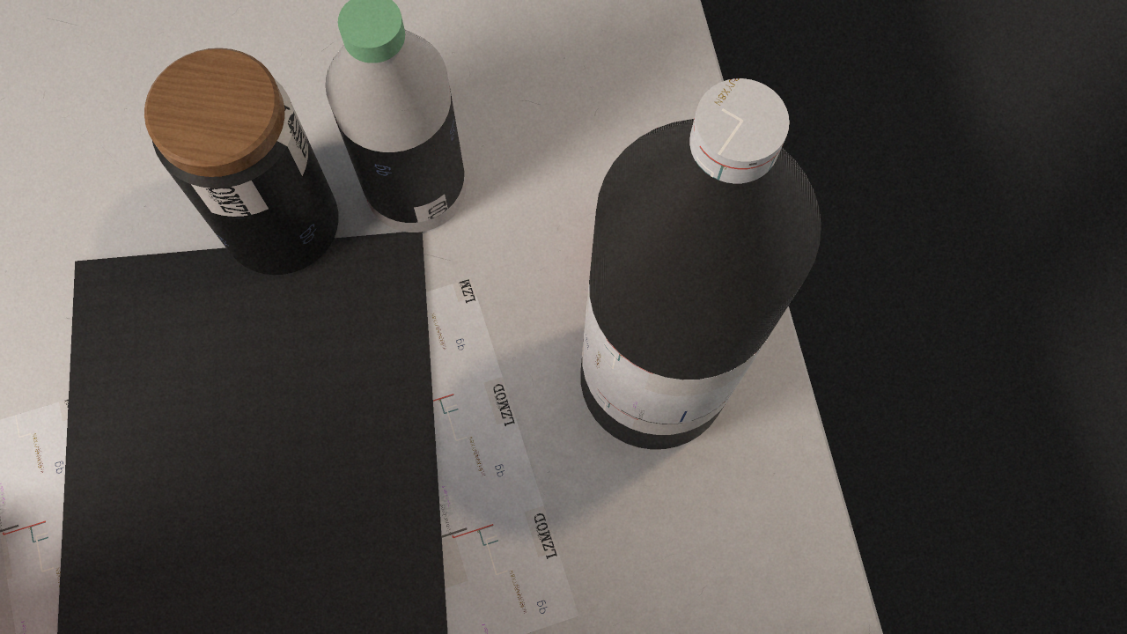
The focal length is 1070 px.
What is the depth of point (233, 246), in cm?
61.1
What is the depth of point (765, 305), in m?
0.40
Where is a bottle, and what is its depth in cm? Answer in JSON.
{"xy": [396, 118], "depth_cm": 53.8}
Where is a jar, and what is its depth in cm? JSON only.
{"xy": [242, 158], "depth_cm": 51.8}
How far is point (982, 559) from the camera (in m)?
1.05
